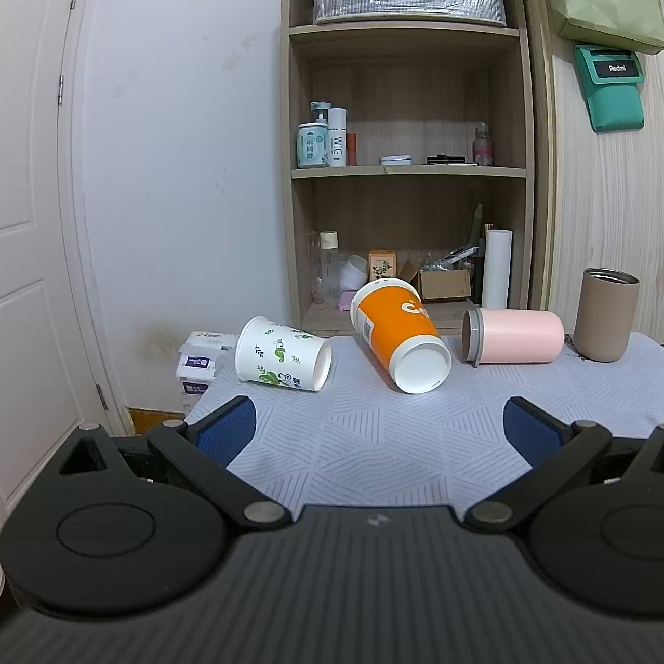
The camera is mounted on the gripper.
[INFO] the white leaf-printed paper cup at (x=273, y=353) real-world length: 100 mm
[INFO] further back: the orange paper cup at (x=389, y=315) or the teal holder: the teal holder
[INFO] estimated 3D distance, the orange paper cup at (x=389, y=315) to the tan tumbler at (x=608, y=292): 258 mm
[INFO] the white leaf-printed paper cup at (x=273, y=353) depth value: 362 mm
